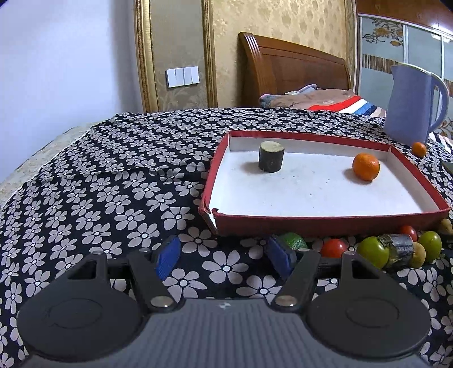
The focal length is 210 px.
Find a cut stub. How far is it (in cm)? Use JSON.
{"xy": [271, 151], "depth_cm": 27.2}
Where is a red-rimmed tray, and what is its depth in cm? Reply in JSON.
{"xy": [315, 196], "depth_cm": 24.5}
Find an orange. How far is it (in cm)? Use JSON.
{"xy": [365, 165], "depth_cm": 25.2}
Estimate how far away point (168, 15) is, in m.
0.707
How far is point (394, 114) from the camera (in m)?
0.426
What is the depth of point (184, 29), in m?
0.787
